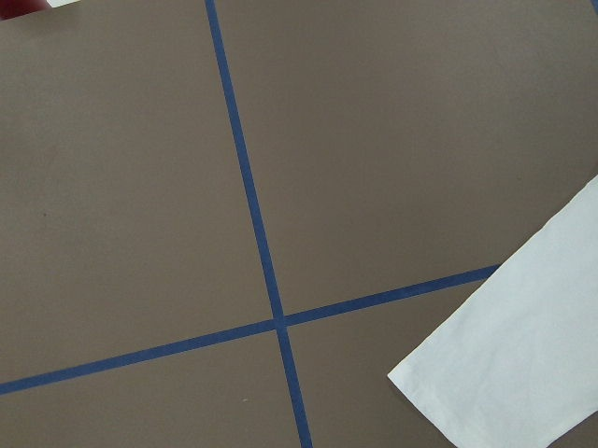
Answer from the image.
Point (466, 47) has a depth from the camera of 45.4 centimeters.
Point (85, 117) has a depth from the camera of 46.0 centimeters.
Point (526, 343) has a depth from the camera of 39.1 centimeters.
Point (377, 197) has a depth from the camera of 42.6 centimeters.
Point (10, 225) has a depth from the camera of 43.9 centimeters.
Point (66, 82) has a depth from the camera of 47.0 centimeters.
